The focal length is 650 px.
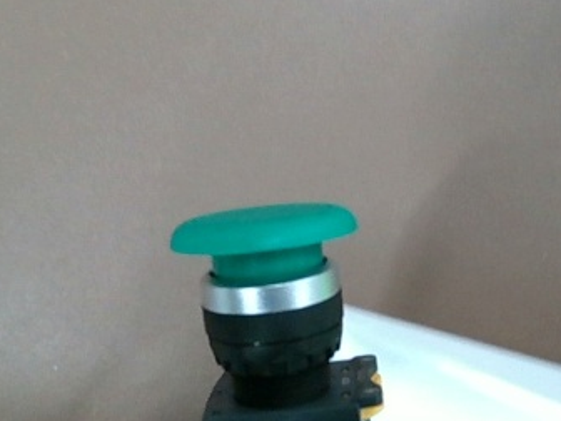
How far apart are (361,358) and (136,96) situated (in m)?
0.203

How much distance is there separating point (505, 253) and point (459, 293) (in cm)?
3.0

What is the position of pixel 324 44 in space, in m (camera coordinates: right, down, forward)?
(0.021, -0.077, 0.302)

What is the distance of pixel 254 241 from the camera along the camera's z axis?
126 mm

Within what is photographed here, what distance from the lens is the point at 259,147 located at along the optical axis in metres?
0.311

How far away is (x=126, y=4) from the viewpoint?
306 mm

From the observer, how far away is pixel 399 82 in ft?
0.990

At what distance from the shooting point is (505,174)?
30.4 centimetres

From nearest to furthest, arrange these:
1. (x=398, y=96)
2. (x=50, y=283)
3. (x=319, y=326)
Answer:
(x=319, y=326), (x=398, y=96), (x=50, y=283)

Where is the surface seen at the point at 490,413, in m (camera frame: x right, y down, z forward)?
(0.083, 0.080, 0.246)

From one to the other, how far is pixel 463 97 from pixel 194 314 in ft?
0.551

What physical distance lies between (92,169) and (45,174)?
23mm

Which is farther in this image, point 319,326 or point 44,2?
point 44,2

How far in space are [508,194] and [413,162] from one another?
0.049 m

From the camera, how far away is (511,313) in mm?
315

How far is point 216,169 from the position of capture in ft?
1.032

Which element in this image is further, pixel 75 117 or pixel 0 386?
pixel 0 386

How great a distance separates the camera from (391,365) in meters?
0.241

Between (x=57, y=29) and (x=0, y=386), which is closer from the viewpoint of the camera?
(x=57, y=29)

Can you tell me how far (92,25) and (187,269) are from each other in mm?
121

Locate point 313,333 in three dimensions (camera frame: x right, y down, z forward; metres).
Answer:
(0.007, 0.025, 0.128)

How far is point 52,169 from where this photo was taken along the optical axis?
32.0cm

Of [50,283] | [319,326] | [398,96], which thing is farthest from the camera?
[50,283]
